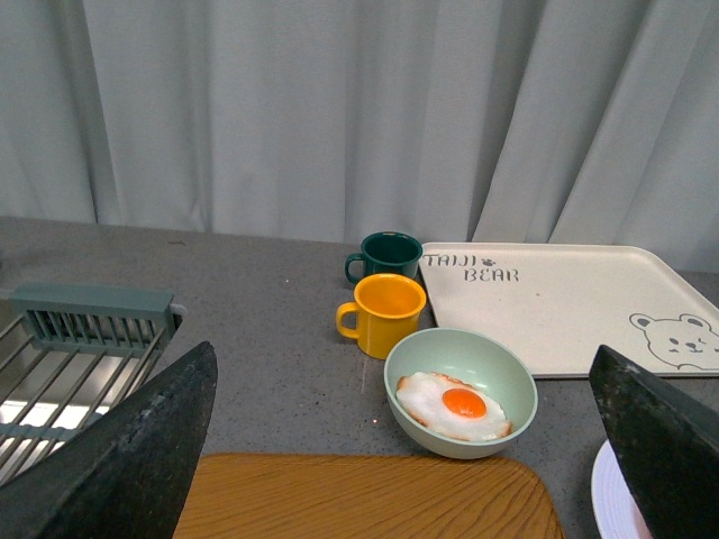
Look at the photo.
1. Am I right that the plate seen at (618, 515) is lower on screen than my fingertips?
yes
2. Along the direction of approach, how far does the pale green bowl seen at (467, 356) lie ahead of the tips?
0.267 meters
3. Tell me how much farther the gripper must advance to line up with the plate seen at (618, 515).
0.117 meters
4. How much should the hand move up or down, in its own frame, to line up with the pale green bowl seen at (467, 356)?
0.221 meters down
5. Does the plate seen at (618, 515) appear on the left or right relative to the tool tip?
right
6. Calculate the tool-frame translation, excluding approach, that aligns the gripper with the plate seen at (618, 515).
0.183 meters right, 0.248 meters down
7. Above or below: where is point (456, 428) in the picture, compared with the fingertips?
below
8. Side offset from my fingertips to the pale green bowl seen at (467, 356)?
0.100 meters right
